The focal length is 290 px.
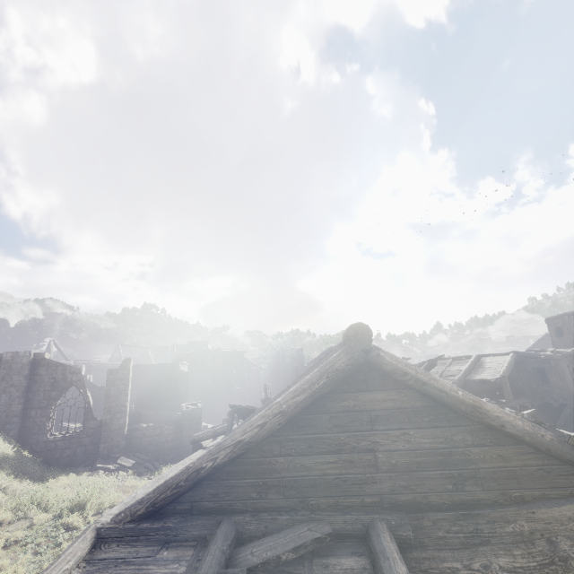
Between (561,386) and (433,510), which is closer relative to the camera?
(433,510)

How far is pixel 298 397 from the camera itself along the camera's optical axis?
181 inches

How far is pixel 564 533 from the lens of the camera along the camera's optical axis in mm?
3953

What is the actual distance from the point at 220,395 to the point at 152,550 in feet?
129

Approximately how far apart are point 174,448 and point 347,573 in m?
19.2

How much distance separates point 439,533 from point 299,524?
2.02 metres

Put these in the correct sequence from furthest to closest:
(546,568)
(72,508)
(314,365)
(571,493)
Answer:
(72,508) > (314,365) > (571,493) > (546,568)

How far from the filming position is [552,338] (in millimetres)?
26734

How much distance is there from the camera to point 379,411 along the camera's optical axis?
4621mm

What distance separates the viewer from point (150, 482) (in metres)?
6.10

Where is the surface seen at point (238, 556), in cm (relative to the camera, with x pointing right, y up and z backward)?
(-66, -365, -389)

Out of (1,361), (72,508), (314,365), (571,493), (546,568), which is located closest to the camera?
(546,568)

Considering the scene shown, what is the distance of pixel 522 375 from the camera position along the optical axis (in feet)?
62.3

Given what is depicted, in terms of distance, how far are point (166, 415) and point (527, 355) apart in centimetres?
2723

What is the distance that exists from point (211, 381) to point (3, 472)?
2850cm

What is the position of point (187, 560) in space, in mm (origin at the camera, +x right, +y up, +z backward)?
(-1376, -3791, -3984)

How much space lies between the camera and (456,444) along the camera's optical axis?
4.43 metres

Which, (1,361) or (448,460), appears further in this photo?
(1,361)

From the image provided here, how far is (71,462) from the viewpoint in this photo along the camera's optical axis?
55.6ft

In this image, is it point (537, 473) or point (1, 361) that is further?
point (1, 361)

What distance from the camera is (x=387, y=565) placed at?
3.42 metres

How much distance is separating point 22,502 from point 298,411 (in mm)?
15234

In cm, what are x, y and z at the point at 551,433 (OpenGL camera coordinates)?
(399, -221, -433)
